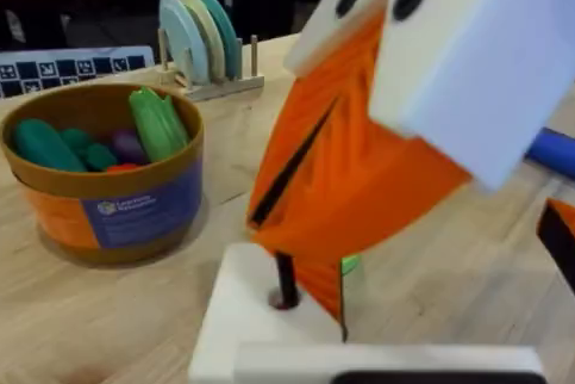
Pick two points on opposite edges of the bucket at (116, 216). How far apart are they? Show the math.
Real size ≈ 15.4 cm
Edges: (100, 85), (100, 264)
Apparent size = 264 − 85 = 179 px
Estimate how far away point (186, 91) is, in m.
0.569
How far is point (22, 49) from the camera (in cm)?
129.5
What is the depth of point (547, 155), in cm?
55.2
